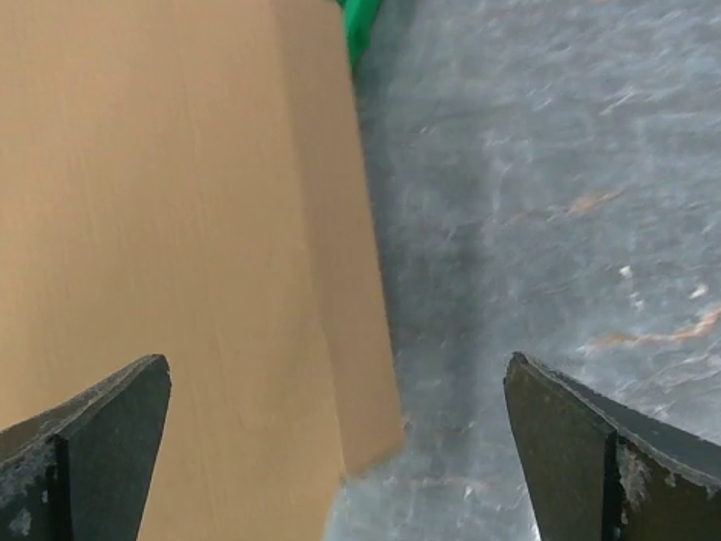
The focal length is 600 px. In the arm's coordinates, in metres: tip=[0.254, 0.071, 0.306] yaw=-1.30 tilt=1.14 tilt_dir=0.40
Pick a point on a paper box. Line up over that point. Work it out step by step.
Paper box: at (106, 120)
Going straight down, the gripper lands at: (451, 414)
Offset right in the image ≈ -0.109 m
Offset up in the image ≈ 0.110 m
Image right, in the arm's axes = (cos(yaw), sin(yaw)) = (cos(-1.30), sin(-1.30)) = (0.267, -0.964)
Image up, in the arm's axes = (-sin(yaw), cos(yaw)) = (0.964, 0.267)
Move = offset right × image right + offset up × image up = -0.109 × (0.267, -0.964) + 0.110 × (0.964, 0.267) = (0.077, 0.134) m
Target = tip + move = (0.254, 0.071) + (0.077, 0.134) = (0.331, 0.205) m
Distance to move = √(0.077² + 0.134²) = 0.155 m
Already lined up (within 0.02 m)? 0.155 ≥ 0.02, so no
